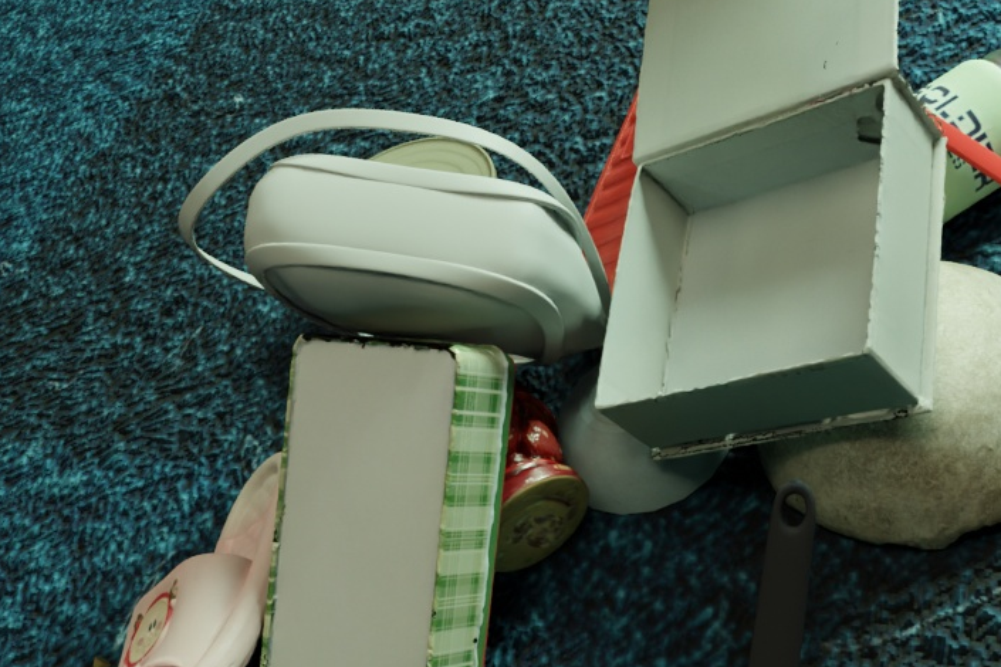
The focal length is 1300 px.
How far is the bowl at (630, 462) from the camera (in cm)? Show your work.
Edge pixels: (558, 412), (687, 496)
Physical size ≈ 8.8 cm
Size in pixels = √((687 − 558)² + (496 − 412)²) = 154 px
Depth = focal length × physical size / size in pixels = 1300 × 8.8 / 154 = 74.3 cm
